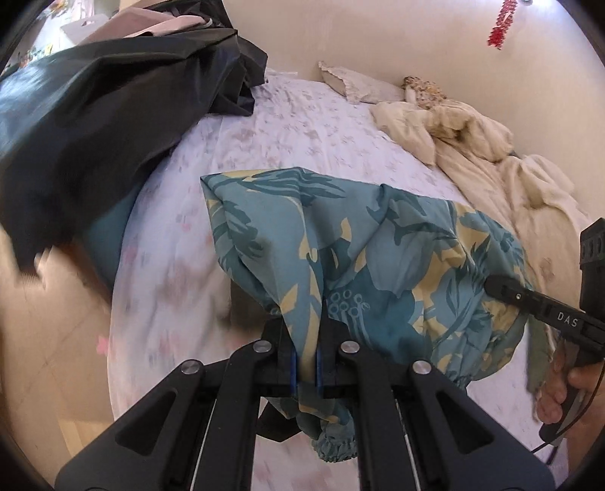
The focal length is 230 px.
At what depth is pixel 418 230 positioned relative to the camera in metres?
0.145

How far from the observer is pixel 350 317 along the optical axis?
12.8 cm

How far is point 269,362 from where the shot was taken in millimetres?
78

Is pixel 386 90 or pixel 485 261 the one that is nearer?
pixel 485 261

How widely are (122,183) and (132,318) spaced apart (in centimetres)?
22.1

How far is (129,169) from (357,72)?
1517mm

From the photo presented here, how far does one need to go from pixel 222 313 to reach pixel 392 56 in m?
1.755

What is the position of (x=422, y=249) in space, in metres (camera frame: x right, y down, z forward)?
(0.083, 0.003, 0.146)

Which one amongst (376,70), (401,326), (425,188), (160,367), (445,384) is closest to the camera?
(445,384)

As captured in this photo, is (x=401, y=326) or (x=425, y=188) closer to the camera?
(x=401, y=326)

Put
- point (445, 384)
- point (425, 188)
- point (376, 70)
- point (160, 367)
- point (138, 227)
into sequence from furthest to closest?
point (376, 70) → point (425, 188) → point (138, 227) → point (160, 367) → point (445, 384)

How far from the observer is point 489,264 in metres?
0.153

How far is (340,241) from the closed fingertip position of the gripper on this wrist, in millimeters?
44

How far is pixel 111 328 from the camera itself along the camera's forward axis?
0.257 metres

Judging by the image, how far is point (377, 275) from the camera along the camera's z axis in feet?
0.458

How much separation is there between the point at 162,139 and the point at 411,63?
1680mm

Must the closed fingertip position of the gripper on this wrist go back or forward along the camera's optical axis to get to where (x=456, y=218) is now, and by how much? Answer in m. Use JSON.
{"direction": "forward", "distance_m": 0.035}

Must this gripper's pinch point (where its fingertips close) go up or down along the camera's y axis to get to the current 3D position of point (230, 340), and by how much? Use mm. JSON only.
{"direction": "down", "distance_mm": 96}

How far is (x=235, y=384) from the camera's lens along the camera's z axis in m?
0.060

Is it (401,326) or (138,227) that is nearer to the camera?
(401,326)

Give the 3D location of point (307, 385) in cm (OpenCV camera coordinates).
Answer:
(0.2, 5.9, 8.6)

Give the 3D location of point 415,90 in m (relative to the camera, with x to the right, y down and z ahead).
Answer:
(0.706, -0.953, 1.099)

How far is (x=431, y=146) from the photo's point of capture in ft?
2.507

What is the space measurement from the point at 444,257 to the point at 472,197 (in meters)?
0.799

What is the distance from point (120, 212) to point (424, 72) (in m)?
1.918

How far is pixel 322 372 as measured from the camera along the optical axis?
7.3 centimetres

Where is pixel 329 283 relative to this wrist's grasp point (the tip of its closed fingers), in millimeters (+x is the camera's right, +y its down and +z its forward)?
(16, -12, 7)
